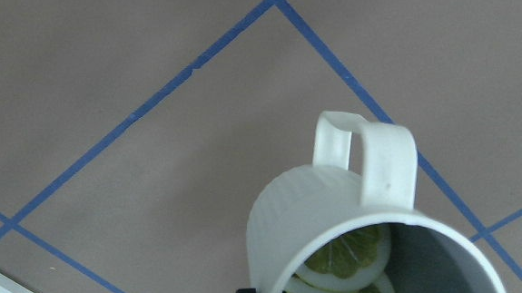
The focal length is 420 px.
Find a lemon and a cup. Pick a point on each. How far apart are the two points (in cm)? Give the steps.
Lemon: at (347, 264), depth ≈ 20.2 cm
Cup: at (317, 202), depth ≈ 17.6 cm
Gap across the image ≈ 4.2 cm
Depth gap = 20.2 − 17.6 = 2.6 cm
Total distance = √(gap across the image² + depth gap²) = √(4.2² + 2.6²) = 4.9 cm
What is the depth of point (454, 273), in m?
0.170
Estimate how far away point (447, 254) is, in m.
0.177
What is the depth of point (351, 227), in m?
0.150
